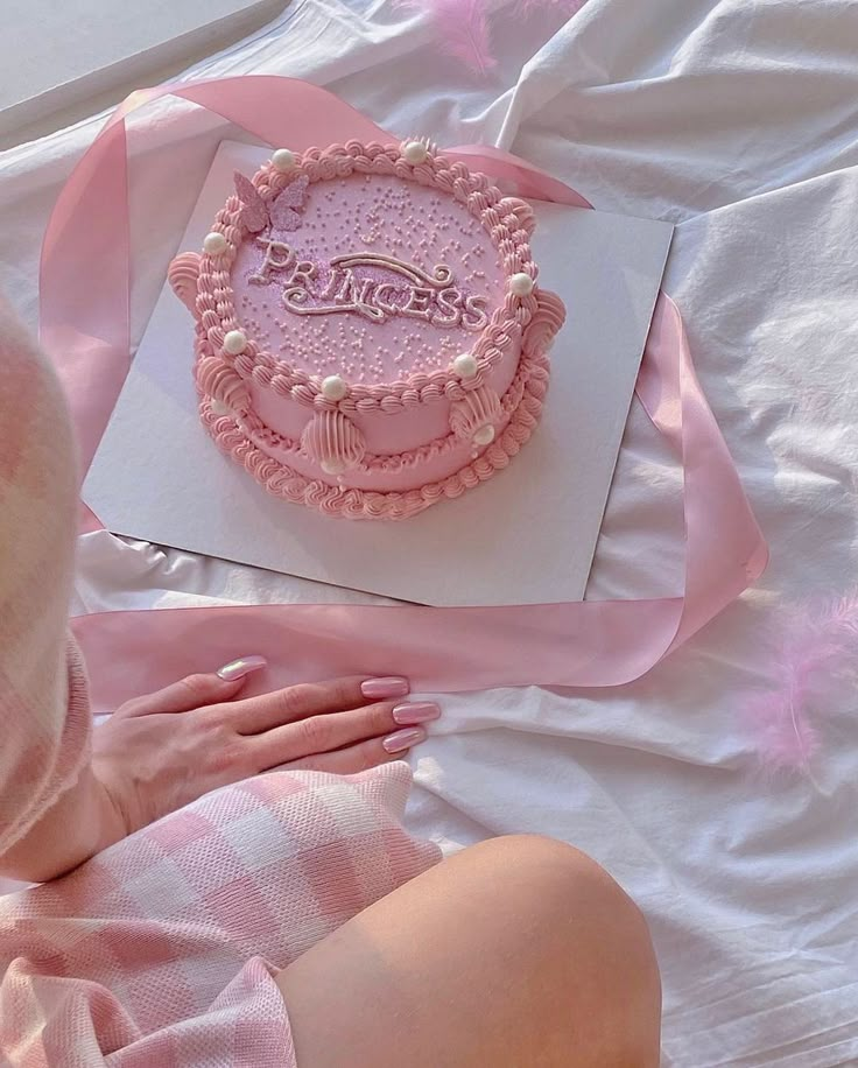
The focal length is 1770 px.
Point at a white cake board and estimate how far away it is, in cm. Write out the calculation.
Location: (443, 538)
Opposite edges: (89, 500), (630, 402)
Apparent size = √((630 − 89)² + (500 − 402)²) = 550 px
Physical size ≈ 28.1 cm
Distance from the camera = focal length × physical size / apparent size = 1770 × 28.1 / 550 = 90.4 cm
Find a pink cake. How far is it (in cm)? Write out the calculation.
Location: (368, 327)
Opposite edges: (281, 152), (452, 494)
Apparent size = √((452 − 281)² + (494 − 152)²) = 382 px
Physical size ≈ 18.6 cm
Distance from the camera = focal length × physical size / apparent size = 1770 × 18.6 / 382 = 86.2 cm
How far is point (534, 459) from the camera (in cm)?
90.1
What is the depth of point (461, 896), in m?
0.686
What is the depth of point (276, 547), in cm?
89.2
